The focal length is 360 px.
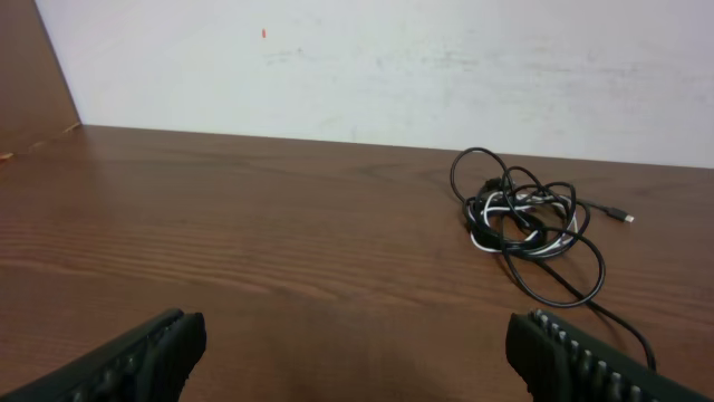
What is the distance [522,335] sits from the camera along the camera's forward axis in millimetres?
97

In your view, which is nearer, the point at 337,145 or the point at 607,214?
the point at 607,214

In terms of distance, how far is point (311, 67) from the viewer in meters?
0.561

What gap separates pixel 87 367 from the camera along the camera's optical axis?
0.063 metres

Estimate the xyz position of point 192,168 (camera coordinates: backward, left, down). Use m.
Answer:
(-0.519, 0.240, -0.048)

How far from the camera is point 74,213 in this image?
41.4 centimetres

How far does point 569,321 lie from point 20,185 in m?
0.648

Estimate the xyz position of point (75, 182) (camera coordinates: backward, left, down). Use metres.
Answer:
(-0.473, 0.375, -0.025)

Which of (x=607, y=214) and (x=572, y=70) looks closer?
(x=607, y=214)

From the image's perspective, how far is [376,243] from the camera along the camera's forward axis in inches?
15.34

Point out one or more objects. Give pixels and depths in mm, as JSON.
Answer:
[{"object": "pale wall", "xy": [391, 56], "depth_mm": 542}]

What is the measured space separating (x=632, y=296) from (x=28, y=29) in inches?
33.71

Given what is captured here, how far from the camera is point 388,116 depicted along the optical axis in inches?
23.24

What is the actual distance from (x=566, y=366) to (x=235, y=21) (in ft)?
1.959

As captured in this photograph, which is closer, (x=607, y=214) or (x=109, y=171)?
(x=607, y=214)

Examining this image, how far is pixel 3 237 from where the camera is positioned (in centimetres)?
37.5

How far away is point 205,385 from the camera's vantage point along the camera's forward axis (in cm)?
24.9

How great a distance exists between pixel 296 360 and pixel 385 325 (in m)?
0.077
